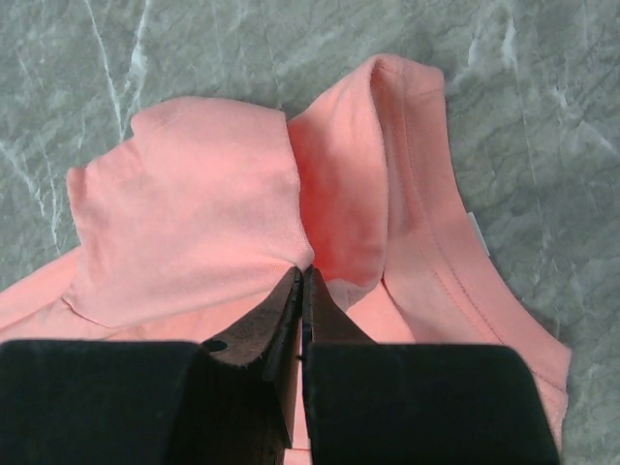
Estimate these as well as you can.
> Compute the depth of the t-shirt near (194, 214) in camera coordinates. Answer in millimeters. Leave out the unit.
211
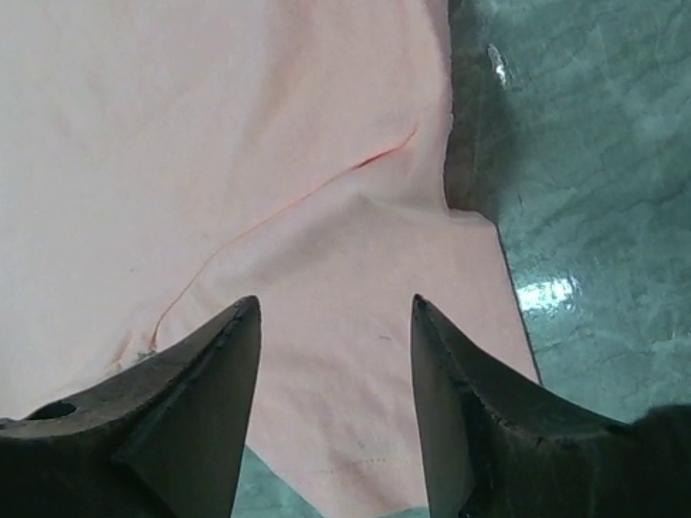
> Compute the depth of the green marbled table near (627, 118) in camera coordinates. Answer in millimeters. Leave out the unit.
163
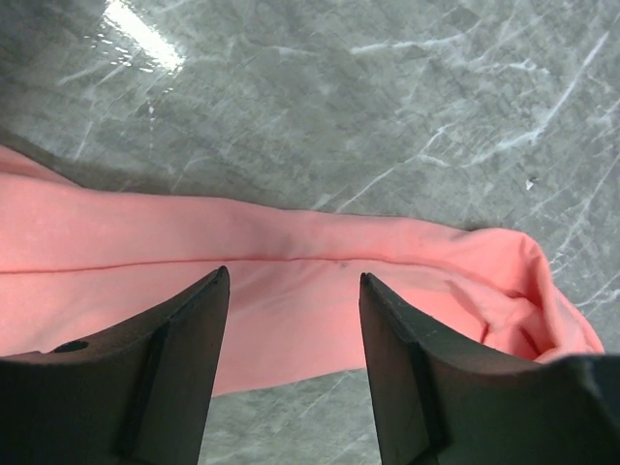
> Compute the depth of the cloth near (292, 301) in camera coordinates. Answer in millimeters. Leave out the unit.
247
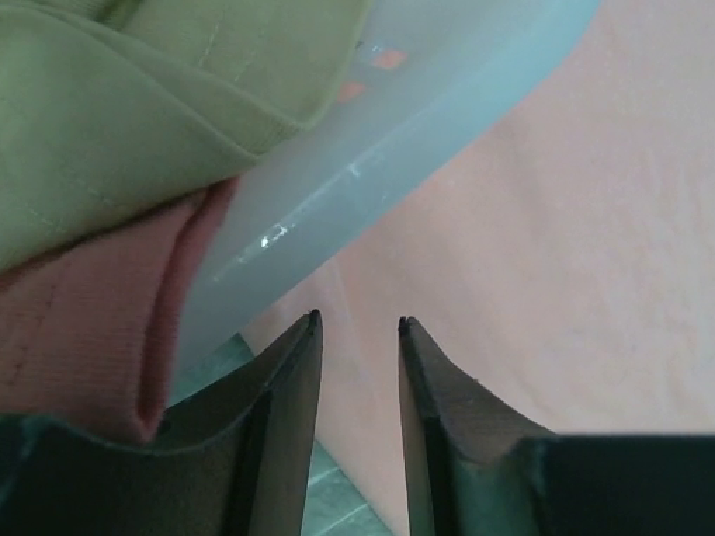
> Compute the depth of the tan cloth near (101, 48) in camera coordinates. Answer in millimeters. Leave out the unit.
82
